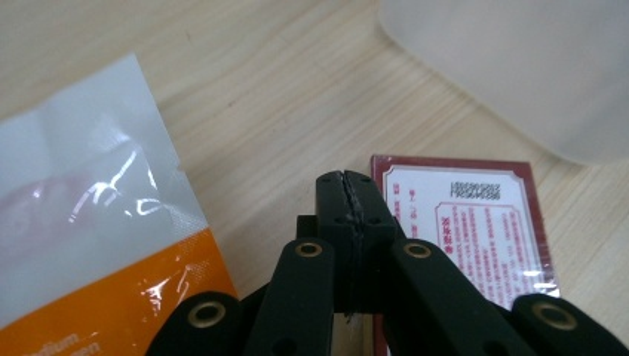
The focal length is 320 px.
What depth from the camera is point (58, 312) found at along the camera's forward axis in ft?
0.28

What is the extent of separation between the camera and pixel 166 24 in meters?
0.18

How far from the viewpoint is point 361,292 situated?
7.9 cm

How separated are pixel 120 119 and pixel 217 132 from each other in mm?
55

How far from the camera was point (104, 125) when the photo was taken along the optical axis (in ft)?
0.32

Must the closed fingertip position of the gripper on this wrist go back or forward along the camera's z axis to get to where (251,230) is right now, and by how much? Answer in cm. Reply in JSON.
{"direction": "forward", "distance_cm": 1.9}

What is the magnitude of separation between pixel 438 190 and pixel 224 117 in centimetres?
10.0

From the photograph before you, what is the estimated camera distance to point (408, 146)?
0.15m

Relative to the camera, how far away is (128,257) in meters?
0.09

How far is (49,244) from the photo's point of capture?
0.294 feet

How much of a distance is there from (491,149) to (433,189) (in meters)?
0.05

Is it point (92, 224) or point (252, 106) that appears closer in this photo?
point (92, 224)

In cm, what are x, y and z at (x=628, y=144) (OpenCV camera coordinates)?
(12.3, -1.3, 12.6)

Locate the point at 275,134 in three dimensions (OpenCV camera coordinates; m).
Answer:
(-0.018, -0.020, 0.149)

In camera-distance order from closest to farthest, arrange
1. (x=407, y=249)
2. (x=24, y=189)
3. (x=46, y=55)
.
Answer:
(x=407, y=249) < (x=24, y=189) < (x=46, y=55)

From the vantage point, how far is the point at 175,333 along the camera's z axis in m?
0.05

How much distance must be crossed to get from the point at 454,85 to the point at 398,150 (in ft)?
0.15

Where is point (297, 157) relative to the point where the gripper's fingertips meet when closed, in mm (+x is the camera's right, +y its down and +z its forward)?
(-17, -17, 31)

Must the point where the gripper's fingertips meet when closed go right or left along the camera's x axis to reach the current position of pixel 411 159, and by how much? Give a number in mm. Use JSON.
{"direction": "right", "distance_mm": 27}

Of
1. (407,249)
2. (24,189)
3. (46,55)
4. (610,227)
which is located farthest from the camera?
(46,55)

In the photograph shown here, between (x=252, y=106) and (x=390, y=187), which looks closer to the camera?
(x=390, y=187)

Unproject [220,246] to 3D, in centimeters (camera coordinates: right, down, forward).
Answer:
(-3.8, 2.8, 13.0)

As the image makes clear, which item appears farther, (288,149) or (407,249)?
(288,149)

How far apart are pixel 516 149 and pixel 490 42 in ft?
0.16

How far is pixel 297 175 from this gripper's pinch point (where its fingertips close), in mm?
34

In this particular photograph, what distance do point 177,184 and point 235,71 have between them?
3.55 inches

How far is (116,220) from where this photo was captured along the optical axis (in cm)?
9.0
